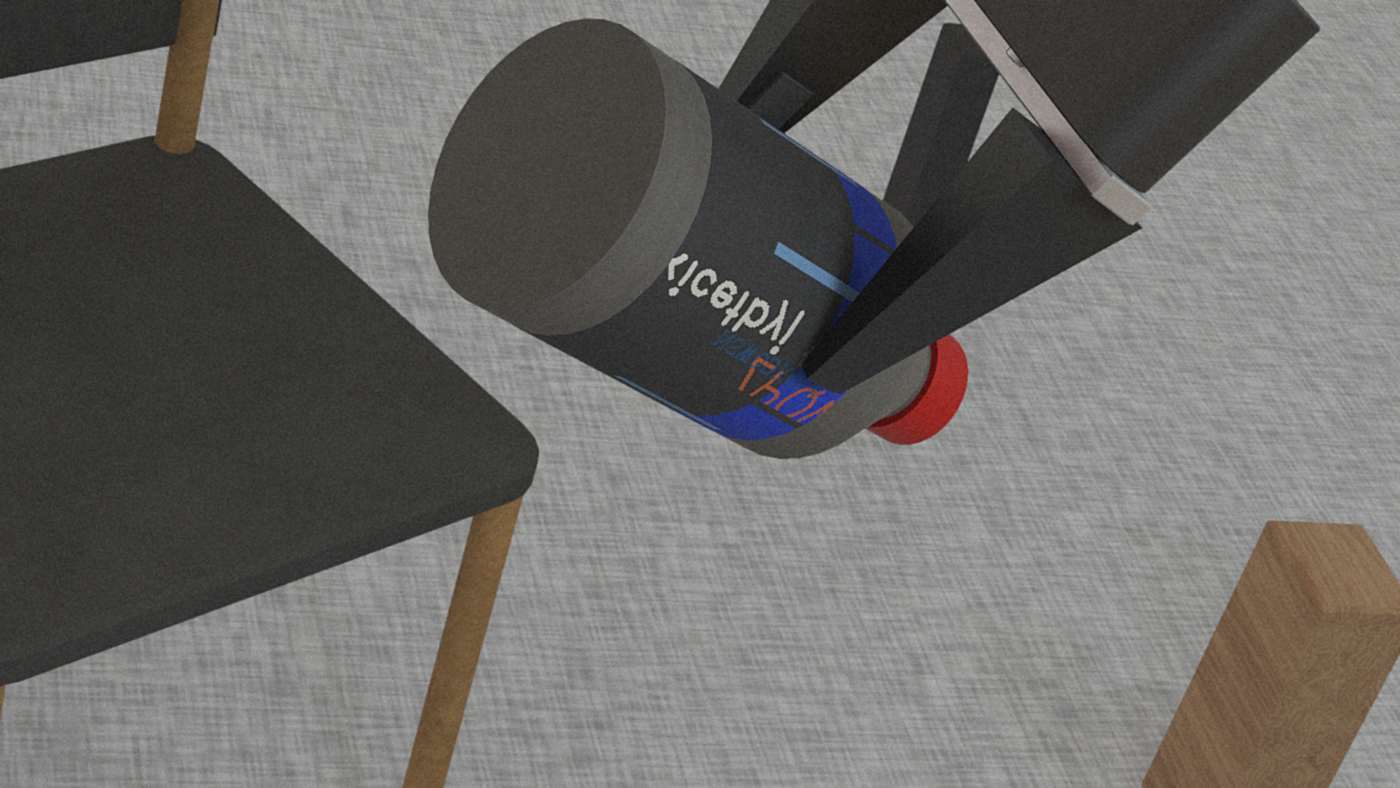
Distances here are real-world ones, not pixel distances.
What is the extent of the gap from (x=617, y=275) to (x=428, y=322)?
209.5 centimetres

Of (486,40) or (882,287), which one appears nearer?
(882,287)

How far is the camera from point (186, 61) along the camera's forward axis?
1.851m

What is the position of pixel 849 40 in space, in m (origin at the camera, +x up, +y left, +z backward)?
(0.080, -0.034, -0.614)

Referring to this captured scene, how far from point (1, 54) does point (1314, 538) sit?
3.530 ft

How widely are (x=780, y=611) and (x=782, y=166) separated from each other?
1.845 m

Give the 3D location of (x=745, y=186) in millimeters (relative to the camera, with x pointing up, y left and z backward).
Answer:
(43, -9, -555)

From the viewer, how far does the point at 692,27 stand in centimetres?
325.9

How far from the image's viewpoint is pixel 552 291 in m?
0.542

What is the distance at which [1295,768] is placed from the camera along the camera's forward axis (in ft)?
7.170

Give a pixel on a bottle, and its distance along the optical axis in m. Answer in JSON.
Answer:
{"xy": [673, 243], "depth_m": 0.543}

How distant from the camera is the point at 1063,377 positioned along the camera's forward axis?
283.2 cm

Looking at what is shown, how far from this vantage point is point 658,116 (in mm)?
539

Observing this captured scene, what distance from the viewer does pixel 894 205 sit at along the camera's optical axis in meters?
2.680

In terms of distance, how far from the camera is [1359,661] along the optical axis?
2.122 meters

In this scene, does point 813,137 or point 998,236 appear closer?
point 998,236

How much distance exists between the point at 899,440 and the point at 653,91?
0.455 feet

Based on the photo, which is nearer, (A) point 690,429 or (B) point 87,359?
(B) point 87,359
